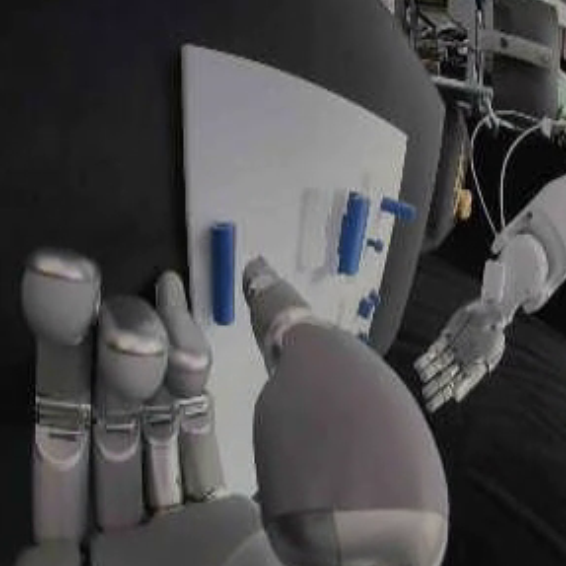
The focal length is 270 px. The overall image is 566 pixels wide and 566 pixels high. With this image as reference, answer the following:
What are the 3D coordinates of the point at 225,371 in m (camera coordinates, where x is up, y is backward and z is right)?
(-0.056, -0.201, -0.045)

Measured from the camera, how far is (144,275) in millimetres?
134

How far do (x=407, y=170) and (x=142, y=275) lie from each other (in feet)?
1.496

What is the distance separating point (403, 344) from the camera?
55.32 inches

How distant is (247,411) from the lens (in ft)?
0.779

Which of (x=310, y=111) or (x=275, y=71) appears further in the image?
(x=310, y=111)

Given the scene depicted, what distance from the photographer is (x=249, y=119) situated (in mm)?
156

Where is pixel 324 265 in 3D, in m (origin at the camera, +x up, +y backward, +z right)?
(0.015, -0.276, 0.043)

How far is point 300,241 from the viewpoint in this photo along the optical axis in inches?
9.10

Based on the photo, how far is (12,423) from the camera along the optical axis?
0.084m

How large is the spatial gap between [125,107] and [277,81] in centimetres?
10.2

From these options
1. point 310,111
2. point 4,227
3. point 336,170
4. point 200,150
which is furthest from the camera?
point 336,170

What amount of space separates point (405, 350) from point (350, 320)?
1157 mm

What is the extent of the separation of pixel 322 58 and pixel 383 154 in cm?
16.2

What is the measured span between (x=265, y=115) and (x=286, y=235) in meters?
0.076

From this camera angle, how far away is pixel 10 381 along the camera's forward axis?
82mm

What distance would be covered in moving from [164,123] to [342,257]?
18.8 centimetres

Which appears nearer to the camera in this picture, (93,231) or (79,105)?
(79,105)

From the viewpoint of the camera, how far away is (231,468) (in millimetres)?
251

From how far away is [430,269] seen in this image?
2423mm

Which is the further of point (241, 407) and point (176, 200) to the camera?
point (241, 407)

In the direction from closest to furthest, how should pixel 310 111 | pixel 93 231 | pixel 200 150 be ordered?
pixel 93 231 < pixel 200 150 < pixel 310 111

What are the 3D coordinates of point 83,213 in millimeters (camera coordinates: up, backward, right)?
(30, -100, -90)
